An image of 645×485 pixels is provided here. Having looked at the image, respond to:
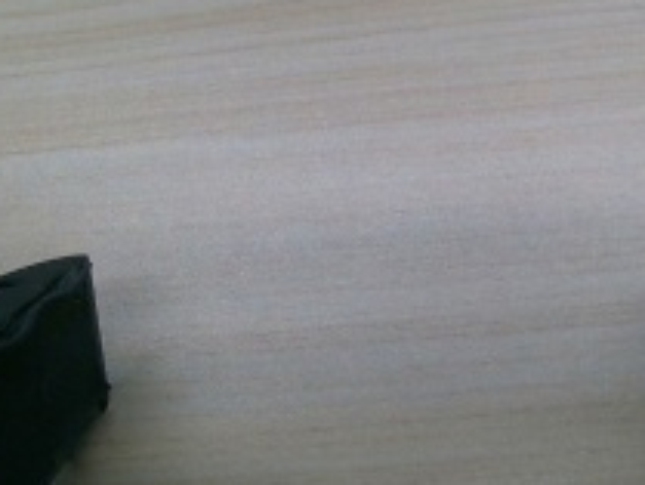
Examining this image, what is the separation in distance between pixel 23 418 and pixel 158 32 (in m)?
0.090

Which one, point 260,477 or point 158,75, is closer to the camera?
point 260,477

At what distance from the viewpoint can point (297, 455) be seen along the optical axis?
0.101 meters

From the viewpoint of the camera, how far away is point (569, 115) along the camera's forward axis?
124 mm

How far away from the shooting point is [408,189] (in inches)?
4.70

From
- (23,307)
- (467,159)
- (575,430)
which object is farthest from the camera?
(467,159)

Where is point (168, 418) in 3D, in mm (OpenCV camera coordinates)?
(-24, 27, 105)

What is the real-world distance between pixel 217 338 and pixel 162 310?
0.036 feet

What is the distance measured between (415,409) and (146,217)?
0.058 meters

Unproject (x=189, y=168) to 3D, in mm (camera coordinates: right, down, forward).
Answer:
(-24, -14, 125)

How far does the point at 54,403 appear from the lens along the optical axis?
0.260 feet

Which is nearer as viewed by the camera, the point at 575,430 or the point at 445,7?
the point at 575,430

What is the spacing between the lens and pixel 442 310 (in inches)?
4.29

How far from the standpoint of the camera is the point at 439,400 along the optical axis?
10.3 centimetres

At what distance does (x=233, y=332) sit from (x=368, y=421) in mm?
26

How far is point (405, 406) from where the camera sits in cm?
10.3

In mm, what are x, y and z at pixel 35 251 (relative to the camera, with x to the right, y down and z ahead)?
(-50, 2, 121)

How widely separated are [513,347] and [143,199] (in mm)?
69

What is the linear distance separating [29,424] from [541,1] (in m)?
0.120

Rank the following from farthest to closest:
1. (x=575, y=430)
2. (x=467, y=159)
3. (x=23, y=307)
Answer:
(x=467, y=159), (x=575, y=430), (x=23, y=307)

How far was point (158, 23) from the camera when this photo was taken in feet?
0.459

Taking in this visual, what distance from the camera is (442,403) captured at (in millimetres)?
102

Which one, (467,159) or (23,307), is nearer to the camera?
(23,307)
